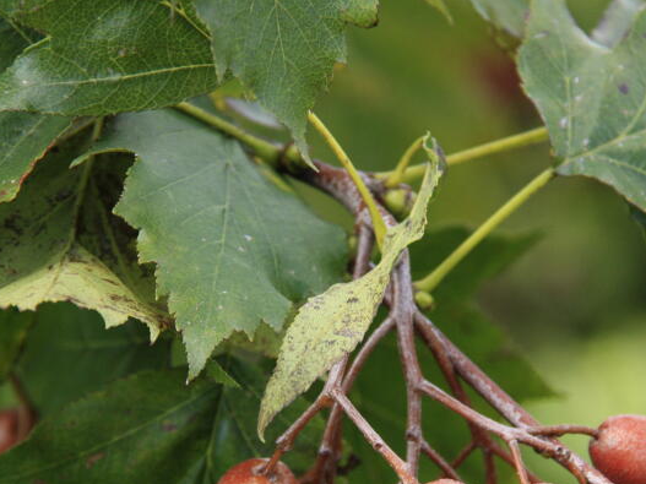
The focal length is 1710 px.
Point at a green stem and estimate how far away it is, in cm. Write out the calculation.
Pixel: (475, 152)
Endpoints: (375, 175), (548, 131)
Size in pixels = √((548 - 375)² + (175 - 131)²) = 179 px
Real size ≈ 2.2 cm
Depth = focal length · real size / size in pixels = 1710 · 2.2 / 179 = 21.0 cm
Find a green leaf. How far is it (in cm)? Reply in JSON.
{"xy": [131, 478], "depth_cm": 19.6}
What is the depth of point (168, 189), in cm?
18.3
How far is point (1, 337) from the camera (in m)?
0.206
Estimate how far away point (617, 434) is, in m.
0.176
